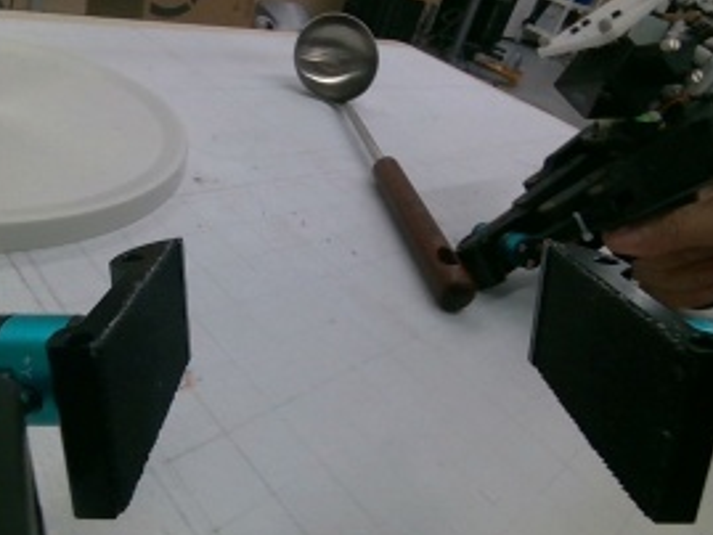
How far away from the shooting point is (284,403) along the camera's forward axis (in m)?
0.193

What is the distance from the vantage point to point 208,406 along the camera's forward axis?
0.593ft

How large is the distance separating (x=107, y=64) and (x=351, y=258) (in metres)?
0.247

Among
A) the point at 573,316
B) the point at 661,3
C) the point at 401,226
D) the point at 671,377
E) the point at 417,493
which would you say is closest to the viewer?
the point at 671,377

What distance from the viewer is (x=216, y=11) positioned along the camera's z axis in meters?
1.905

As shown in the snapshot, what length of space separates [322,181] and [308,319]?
0.135 metres

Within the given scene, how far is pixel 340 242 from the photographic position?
29.5 cm

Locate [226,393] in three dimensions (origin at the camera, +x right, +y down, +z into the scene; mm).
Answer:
(-43, 42, 188)

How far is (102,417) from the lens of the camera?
0.069m

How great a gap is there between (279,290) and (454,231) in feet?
0.470

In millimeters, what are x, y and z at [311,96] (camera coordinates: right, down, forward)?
(-39, -144, 481)

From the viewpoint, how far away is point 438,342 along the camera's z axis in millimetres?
252

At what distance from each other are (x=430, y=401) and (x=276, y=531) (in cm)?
8.3

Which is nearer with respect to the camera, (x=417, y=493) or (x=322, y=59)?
(x=417, y=493)

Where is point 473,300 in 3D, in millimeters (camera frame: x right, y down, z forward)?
(54, 15, 276)

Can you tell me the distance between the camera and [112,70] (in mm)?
350

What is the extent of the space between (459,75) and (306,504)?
0.691 meters

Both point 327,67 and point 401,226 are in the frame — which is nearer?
point 401,226

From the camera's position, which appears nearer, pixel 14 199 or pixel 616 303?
pixel 616 303

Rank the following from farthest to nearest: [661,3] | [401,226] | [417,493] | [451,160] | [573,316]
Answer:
[451,160] > [401,226] > [661,3] > [417,493] > [573,316]

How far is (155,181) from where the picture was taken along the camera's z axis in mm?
259

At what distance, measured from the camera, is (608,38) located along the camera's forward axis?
10.43 inches

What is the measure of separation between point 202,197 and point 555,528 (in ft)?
0.681
